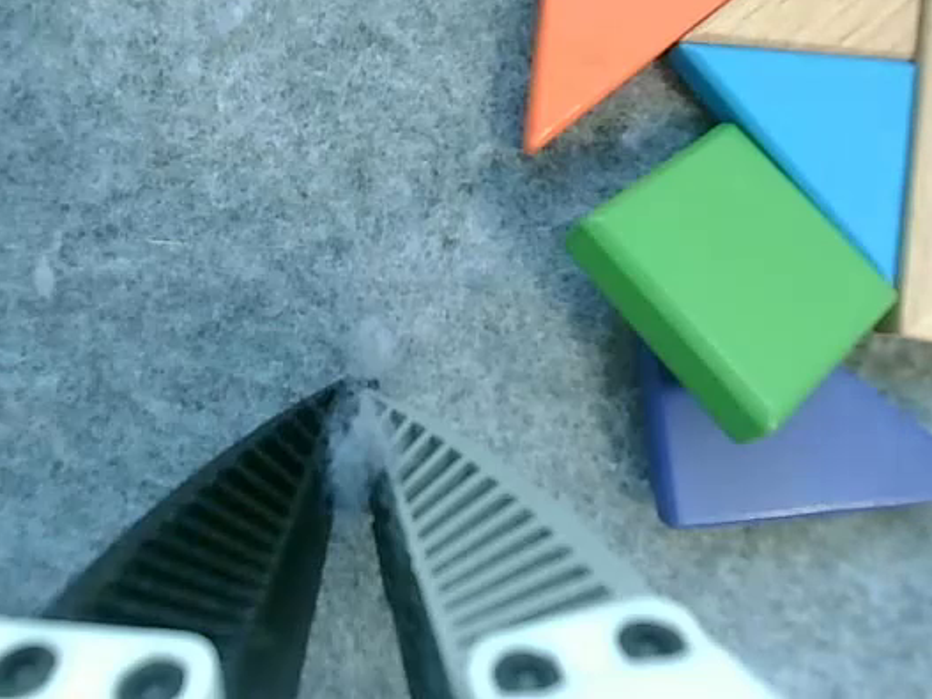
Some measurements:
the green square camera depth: 11.1 centimeters
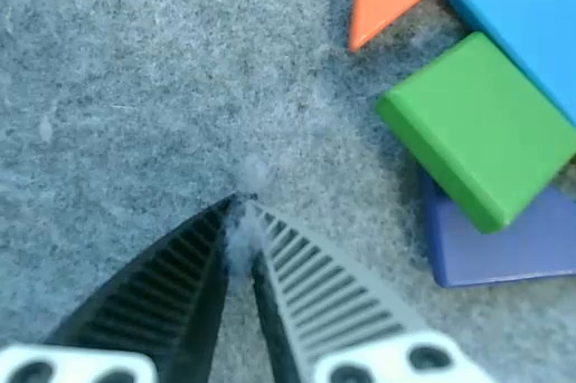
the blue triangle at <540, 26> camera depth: 12.0 centimeters
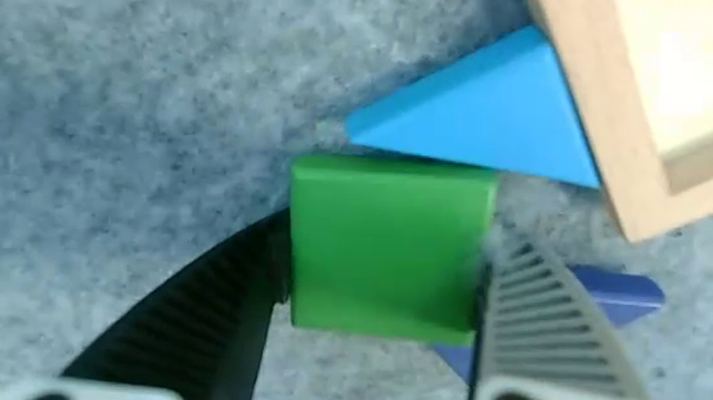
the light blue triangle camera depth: 9.5 centimeters
